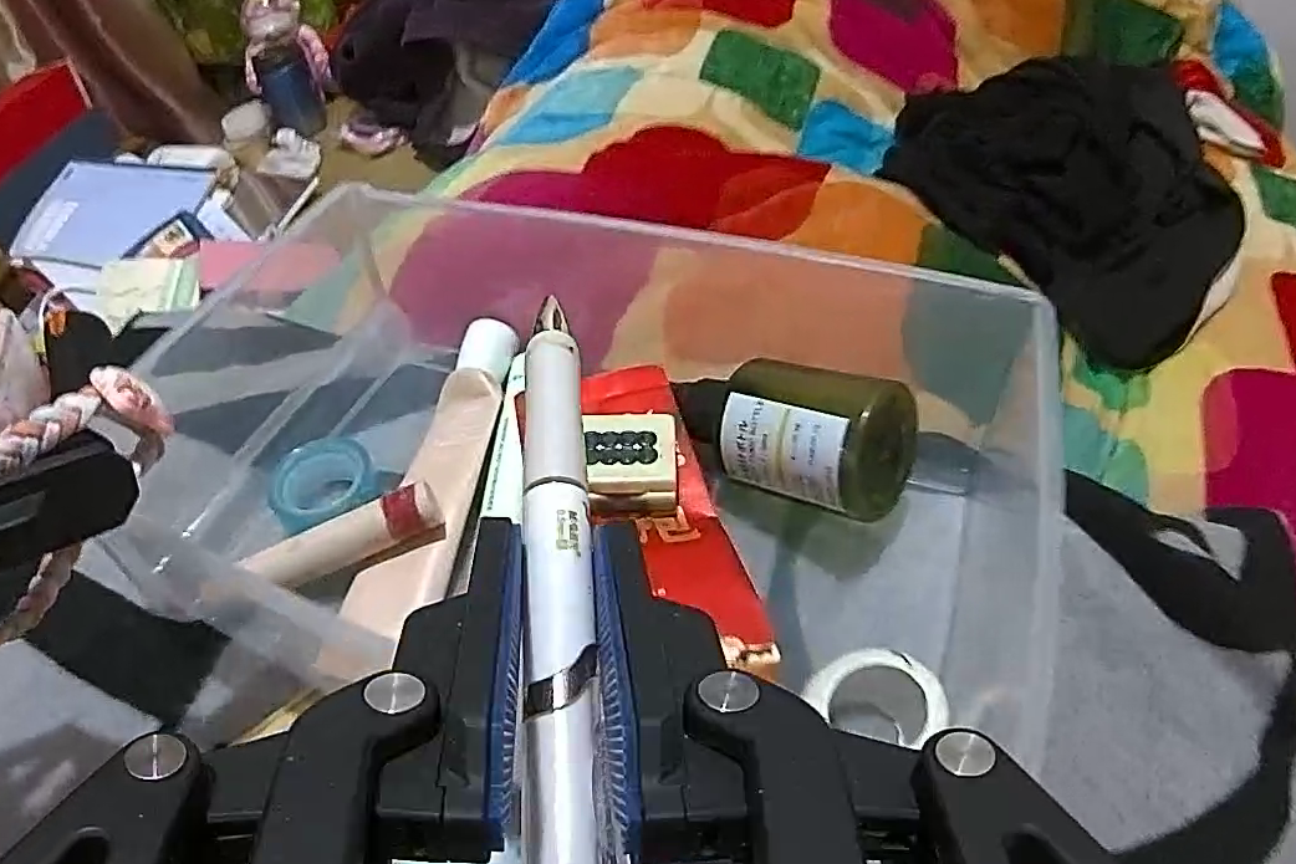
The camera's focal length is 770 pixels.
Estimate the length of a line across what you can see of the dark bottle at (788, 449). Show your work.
Physical size ≈ 3.9 cm
Edge pixels: (781, 497), (803, 365)
Size in pixels = sqrt((803 - 781)^2 + (497 - 365)^2) = 134 px
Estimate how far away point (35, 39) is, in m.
1.398
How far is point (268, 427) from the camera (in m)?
0.275
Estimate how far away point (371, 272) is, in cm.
31.0
